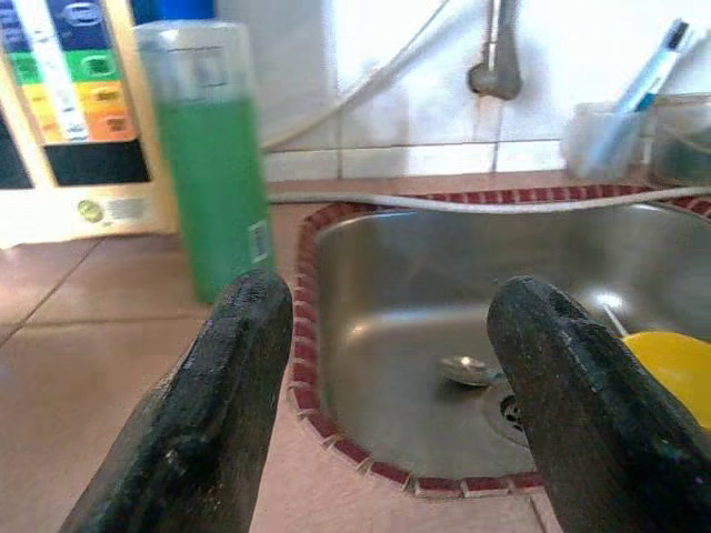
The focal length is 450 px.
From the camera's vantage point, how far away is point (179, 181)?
264mm

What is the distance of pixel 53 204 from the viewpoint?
341 mm

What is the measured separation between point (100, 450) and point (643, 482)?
22.9 cm

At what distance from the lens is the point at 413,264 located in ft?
1.649

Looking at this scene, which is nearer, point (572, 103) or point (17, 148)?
point (17, 148)

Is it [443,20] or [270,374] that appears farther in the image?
[443,20]

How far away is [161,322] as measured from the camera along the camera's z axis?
29.4cm

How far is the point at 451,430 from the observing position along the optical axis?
423 millimetres

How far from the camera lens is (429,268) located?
0.508 meters

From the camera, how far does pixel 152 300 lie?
0.316 m

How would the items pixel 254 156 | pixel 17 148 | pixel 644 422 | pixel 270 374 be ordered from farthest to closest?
pixel 17 148 → pixel 254 156 → pixel 270 374 → pixel 644 422

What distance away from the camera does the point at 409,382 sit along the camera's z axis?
0.469m

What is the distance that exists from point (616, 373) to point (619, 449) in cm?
1.1

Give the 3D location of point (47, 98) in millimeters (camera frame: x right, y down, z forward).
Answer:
(-212, -112, 303)

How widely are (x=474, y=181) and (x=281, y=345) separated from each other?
477mm

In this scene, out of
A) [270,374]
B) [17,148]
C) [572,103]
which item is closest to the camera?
[270,374]

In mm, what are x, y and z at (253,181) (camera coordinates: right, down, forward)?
(-66, -51, 280)

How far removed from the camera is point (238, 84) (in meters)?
0.253

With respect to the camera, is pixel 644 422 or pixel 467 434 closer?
pixel 644 422

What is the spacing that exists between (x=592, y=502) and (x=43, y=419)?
0.844ft

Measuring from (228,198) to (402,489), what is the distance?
0.609ft

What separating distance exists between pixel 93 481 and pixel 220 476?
1.5 cm

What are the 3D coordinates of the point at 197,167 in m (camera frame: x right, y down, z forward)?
(-0.093, -0.056, 0.257)
